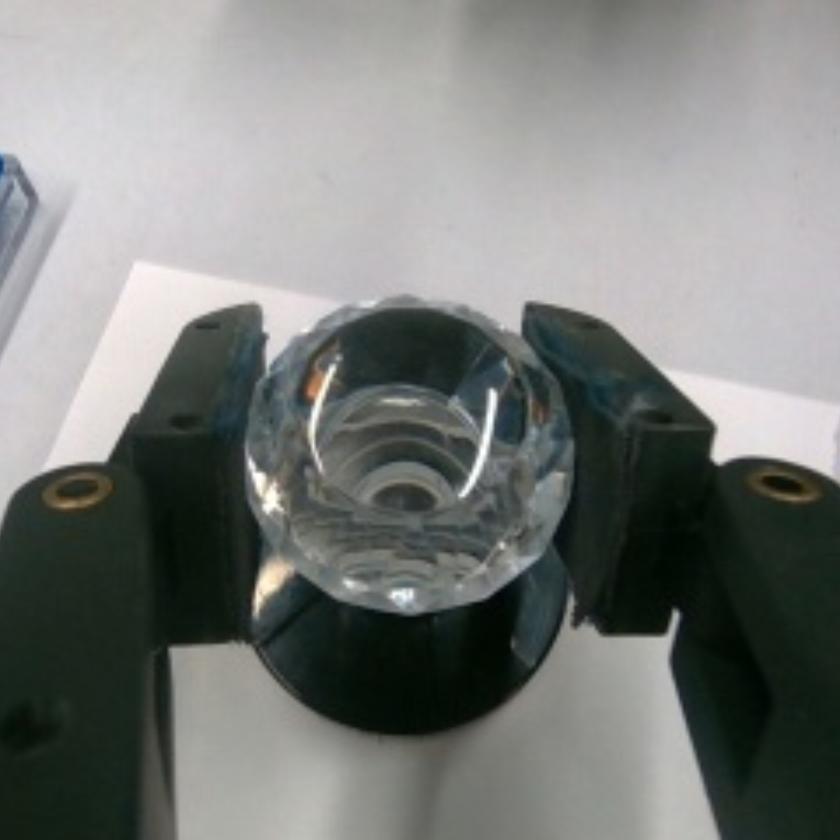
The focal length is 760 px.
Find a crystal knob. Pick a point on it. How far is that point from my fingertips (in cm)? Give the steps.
Where the fingertips would meet: at (388, 388), depth ≈ 10.8 cm
Crystal knob: at (407, 435), depth ≈ 9.1 cm
Forward = object depth − fingertip depth = 9.1 − 10.8 = -1.7 cm
Right of the fingertips ≈ 0.2 cm
Down from the fingertips ≈ 0.6 cm
Total distance = √(forward² + right² + down²) = √((-1.7)² + 0.2² + 0.6²) = 1.8 cm
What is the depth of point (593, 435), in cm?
8.6
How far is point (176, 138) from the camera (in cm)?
18.0
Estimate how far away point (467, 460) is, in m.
0.09
